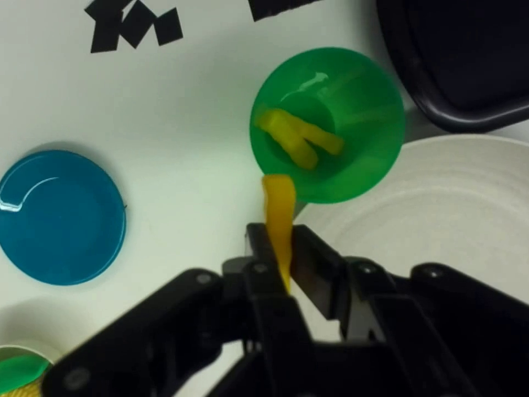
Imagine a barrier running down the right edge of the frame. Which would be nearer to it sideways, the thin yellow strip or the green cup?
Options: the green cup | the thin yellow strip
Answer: the green cup
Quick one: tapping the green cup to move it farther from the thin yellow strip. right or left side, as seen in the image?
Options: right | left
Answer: left
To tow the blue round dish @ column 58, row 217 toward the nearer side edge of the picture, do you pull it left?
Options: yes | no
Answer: yes
